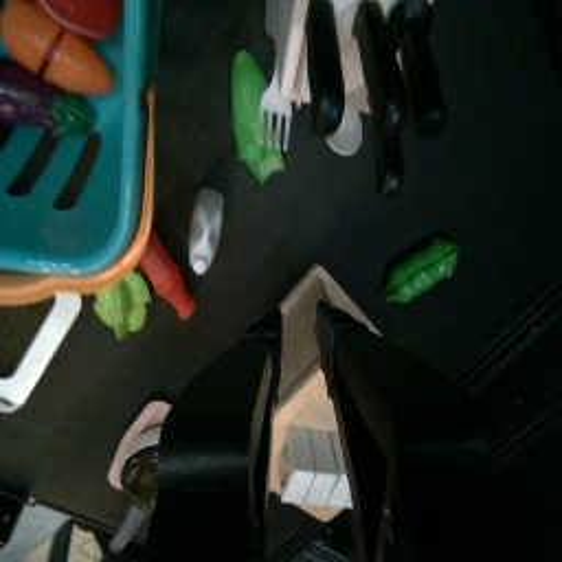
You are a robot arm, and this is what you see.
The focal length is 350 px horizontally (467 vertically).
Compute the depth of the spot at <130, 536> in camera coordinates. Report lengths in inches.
19.1 in
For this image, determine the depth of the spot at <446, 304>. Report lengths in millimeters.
438 mm
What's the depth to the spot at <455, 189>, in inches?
14.7 in
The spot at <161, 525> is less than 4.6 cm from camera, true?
no
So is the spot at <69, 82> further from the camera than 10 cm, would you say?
yes
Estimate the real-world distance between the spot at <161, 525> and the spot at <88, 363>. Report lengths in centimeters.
39.6 cm
